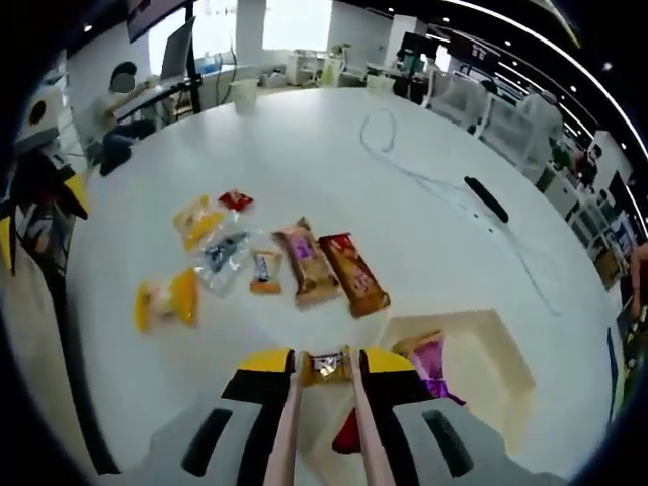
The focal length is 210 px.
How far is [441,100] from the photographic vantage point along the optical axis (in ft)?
4.385

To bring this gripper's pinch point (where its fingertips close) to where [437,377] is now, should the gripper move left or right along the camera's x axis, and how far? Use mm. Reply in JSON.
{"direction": "right", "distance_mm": 70}

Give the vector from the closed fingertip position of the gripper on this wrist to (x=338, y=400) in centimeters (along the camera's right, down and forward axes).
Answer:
(-0.3, 5.7, 0.6)

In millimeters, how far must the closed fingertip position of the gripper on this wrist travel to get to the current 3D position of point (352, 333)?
42

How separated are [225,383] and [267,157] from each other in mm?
302

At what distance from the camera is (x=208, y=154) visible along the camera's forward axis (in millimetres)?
303

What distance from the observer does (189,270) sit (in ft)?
0.560

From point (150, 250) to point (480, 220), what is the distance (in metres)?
0.462

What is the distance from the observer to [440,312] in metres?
0.184

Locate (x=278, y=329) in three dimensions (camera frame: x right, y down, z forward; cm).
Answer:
(-3.9, 6.3, 16.2)

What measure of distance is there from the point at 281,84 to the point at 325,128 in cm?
447.7

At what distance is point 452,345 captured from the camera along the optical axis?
160 millimetres

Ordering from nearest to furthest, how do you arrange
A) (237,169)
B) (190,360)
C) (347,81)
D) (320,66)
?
(190,360) → (237,169) → (347,81) → (320,66)

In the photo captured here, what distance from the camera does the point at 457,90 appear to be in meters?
1.145

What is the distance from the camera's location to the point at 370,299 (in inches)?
6.95

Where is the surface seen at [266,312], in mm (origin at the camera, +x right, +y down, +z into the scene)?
(-51, 51, 169)

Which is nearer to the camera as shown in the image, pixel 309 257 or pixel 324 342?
pixel 324 342

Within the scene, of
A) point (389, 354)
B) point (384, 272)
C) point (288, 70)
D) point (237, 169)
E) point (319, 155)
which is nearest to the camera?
point (389, 354)

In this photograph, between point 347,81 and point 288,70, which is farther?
point 288,70

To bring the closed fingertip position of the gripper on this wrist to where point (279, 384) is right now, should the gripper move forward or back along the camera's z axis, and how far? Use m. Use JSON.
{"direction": "back", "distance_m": 0.062}

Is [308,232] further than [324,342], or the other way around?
[308,232]

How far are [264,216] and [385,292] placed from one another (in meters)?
0.150

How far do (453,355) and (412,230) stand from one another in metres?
0.150

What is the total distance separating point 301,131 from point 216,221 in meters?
0.278

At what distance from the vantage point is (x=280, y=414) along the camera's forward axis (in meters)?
0.053

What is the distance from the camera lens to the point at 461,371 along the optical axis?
0.145 meters

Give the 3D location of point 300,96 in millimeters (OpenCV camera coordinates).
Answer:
(-86, -484, 544)
